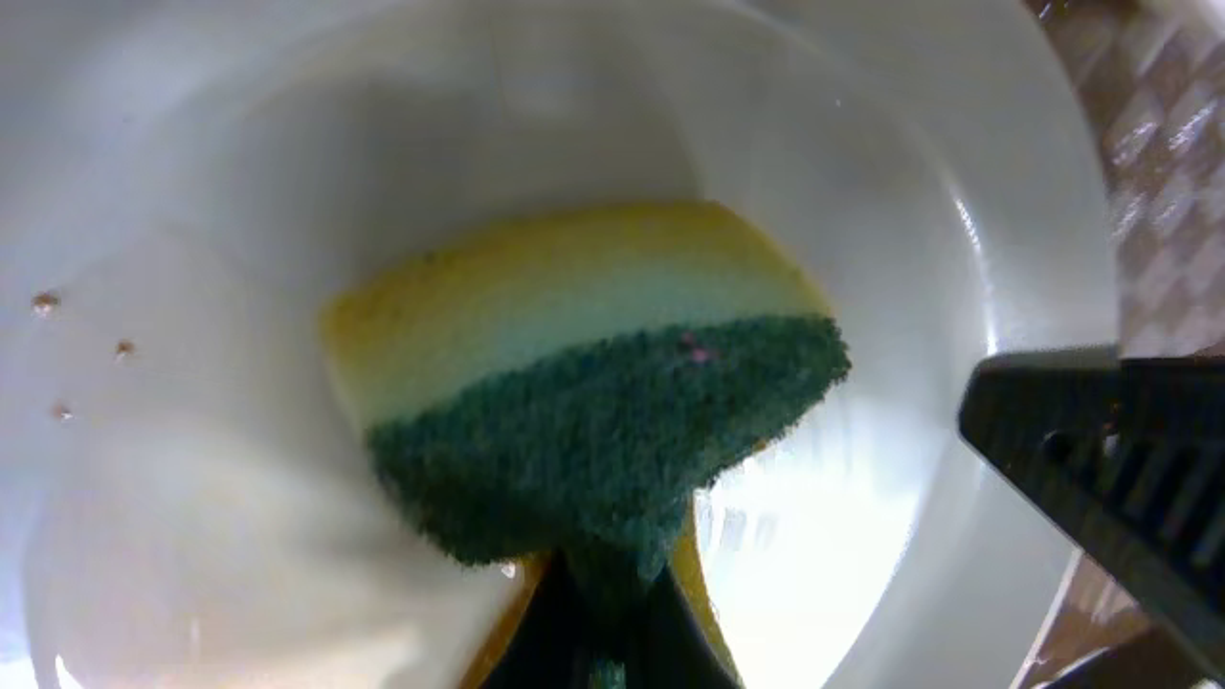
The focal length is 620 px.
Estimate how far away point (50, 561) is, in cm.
7.2
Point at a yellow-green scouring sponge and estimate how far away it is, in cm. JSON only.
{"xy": [596, 412], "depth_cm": 7.5}
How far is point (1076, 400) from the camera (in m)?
0.106
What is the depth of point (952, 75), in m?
0.098
